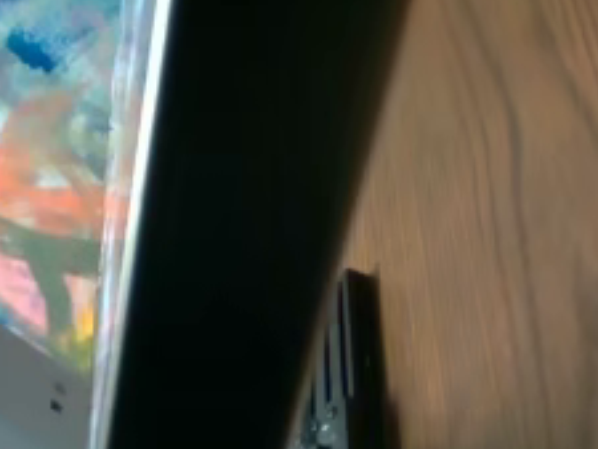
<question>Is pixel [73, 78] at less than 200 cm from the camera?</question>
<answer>Yes.</answer>
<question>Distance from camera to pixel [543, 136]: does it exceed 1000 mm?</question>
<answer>No.</answer>
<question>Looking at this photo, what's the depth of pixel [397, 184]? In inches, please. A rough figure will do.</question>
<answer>25 in.</answer>
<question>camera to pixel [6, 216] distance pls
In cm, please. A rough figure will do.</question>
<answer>111 cm.</answer>
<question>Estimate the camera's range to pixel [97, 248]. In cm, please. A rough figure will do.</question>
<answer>115 cm.</answer>
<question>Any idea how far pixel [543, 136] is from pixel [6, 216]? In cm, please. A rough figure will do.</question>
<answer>80 cm.</answer>
